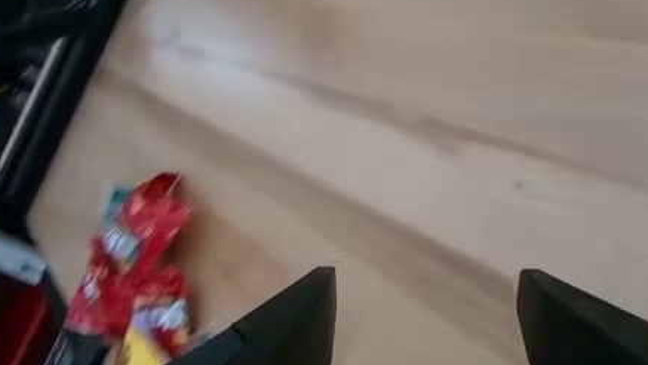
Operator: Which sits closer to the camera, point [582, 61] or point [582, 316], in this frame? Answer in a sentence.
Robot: Of point [582, 61] and point [582, 316], the one in front from the camera's view is point [582, 316].
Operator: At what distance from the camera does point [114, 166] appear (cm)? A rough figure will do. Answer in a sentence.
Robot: Relative to the camera, point [114, 166] sits at a depth of 43 cm.
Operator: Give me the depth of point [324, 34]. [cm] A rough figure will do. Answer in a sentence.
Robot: The z-distance from the camera to point [324, 34] is 28 cm.
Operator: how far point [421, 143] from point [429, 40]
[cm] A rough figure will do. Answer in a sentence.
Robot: Between point [421, 143] and point [429, 40], the distance is 5 cm.
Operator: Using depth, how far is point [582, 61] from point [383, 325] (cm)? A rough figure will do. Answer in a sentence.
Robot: Measured in 3D, the distance from point [582, 61] to point [383, 325] is 13 cm.
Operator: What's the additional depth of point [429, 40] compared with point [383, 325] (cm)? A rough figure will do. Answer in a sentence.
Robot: Taking point [383, 325] as the reference, point [429, 40] is farther away by 3 cm.
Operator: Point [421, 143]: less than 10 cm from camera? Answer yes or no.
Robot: No
